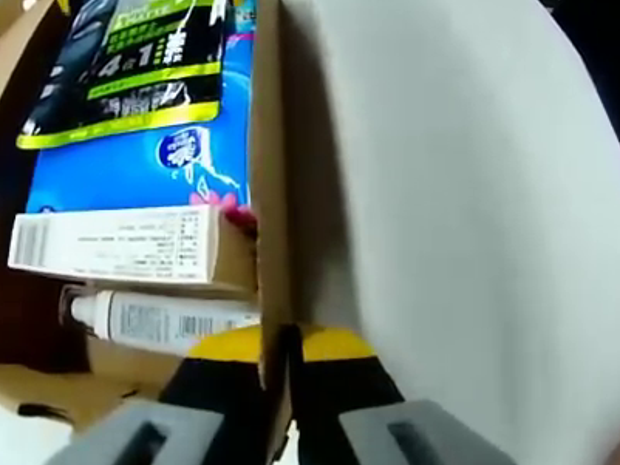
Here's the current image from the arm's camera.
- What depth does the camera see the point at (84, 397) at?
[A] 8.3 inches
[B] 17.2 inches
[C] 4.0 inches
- C
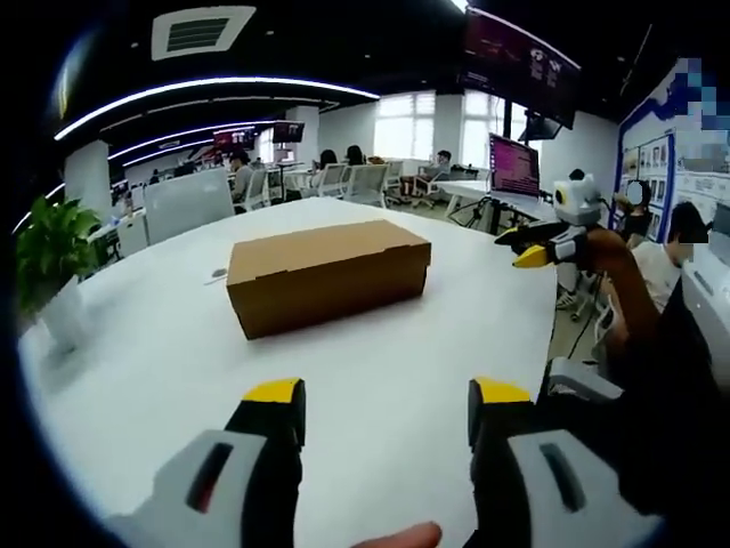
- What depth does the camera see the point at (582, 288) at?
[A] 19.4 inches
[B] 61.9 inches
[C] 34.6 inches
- B
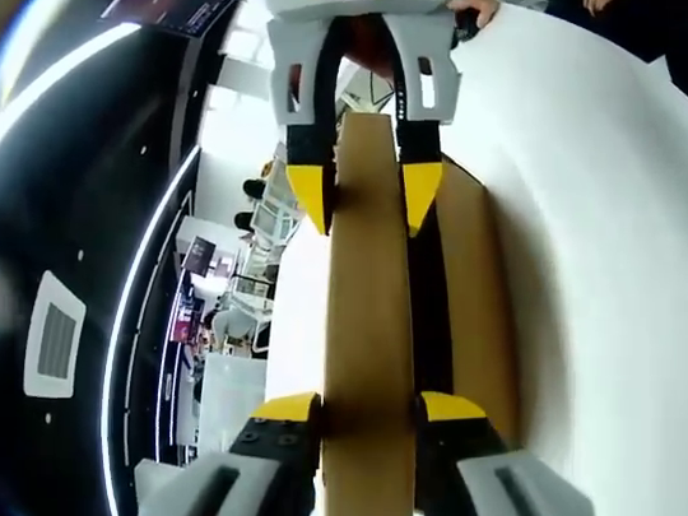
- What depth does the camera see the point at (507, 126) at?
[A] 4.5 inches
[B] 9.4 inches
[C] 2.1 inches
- B
